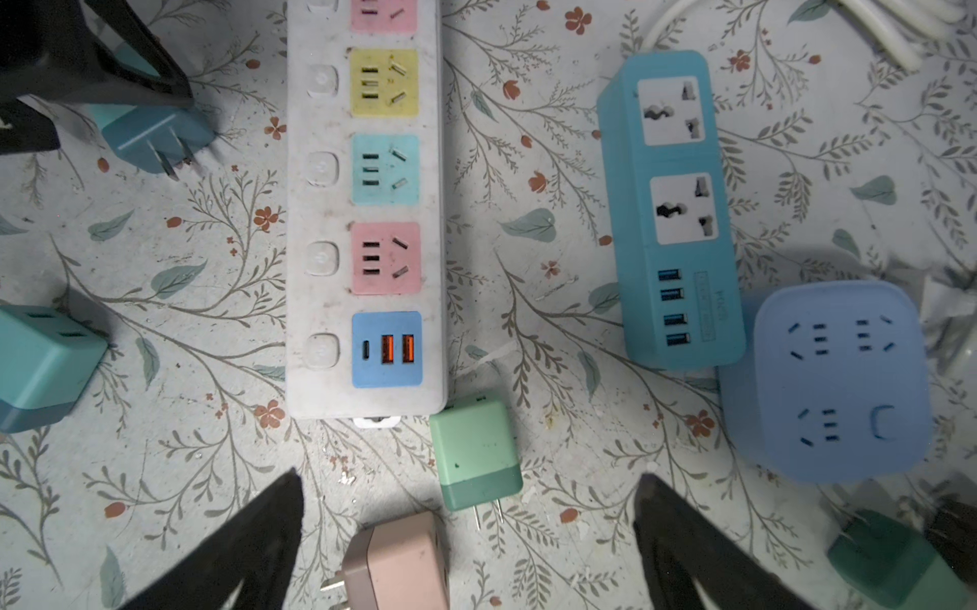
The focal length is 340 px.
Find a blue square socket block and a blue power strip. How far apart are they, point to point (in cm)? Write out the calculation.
Blue square socket block: at (388, 354), depth: about 17.0 cm
Blue power strip: at (663, 170), depth: about 18.1 cm
Offset across the image: about 16.8 cm
Depth offset = 18.1 - 17.0 = 1.1 cm
Total distance = sqrt(offset across the image^2 + depth offset^2) = sqrt(16.8^2 + 1.1^2) = 16.8 cm
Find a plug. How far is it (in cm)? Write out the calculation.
Pixel: (392, 575)
Edge pixels: (342, 560), (444, 560)
Apparent size = 444 - 342 = 102 px
Real size: about 5.0 cm
Depth = focal length * real size / apparent size = 340 * 5.0 / 102 = 16.7 cm
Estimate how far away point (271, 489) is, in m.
0.09
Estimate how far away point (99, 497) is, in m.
0.18
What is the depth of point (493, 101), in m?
0.21
